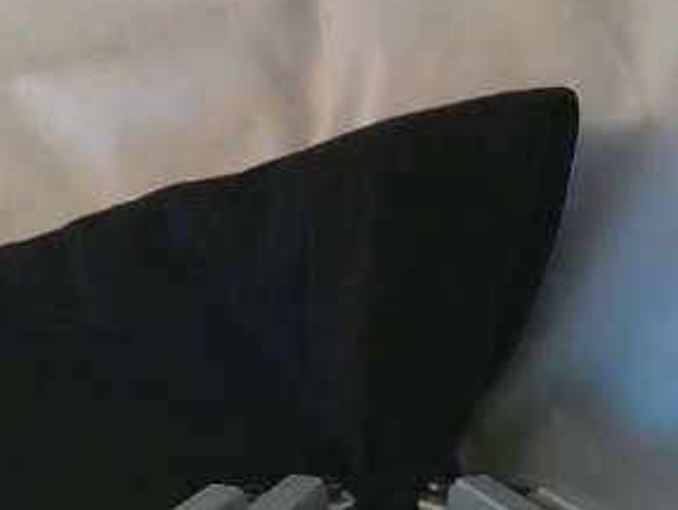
In three-dimensional space, how far apart are pixel <90, 489> and pixel <178, 371> in meters? -> 0.040 metres
Which is closest to the camera between pixel <81, 253> and pixel <520, 277>? -> pixel <520, 277>
Say which is nearer to the lens: pixel <60, 201> or pixel <90, 489>. -> pixel <90, 489>
How far into the scene is pixel <428, 17>, counting from the camera in meters? -> 0.271 metres
